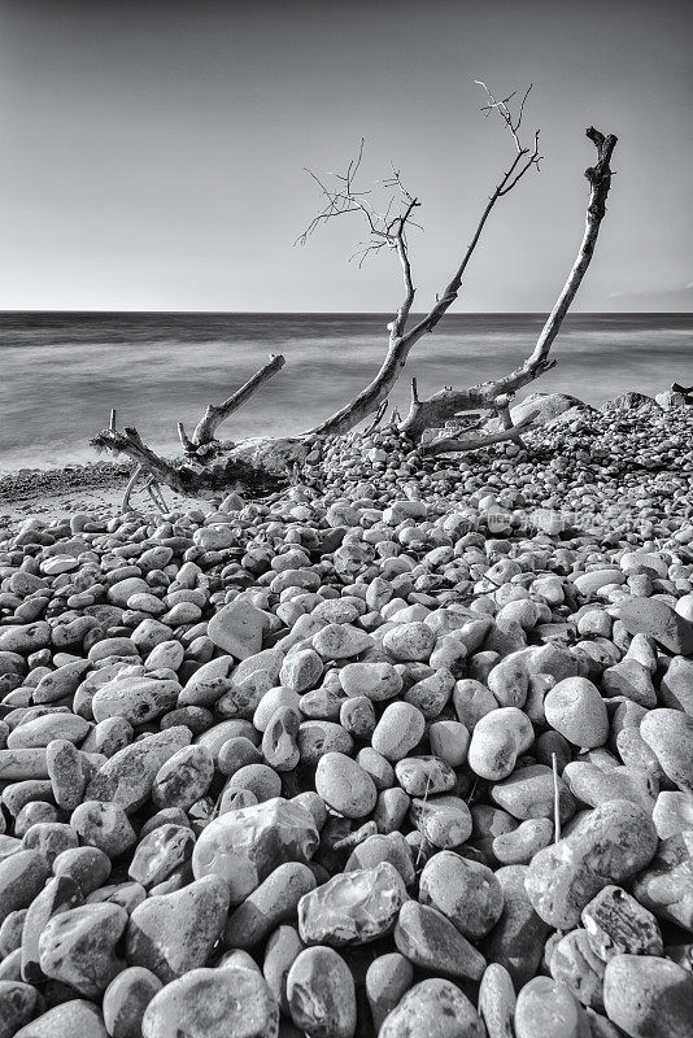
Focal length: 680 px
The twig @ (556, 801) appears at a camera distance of 840 mm.
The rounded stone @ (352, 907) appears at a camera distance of 722 mm.
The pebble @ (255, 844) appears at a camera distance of 791 mm.
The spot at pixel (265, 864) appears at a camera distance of 783 mm.
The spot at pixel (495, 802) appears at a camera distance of 915 mm.
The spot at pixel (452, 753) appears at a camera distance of 950 mm.
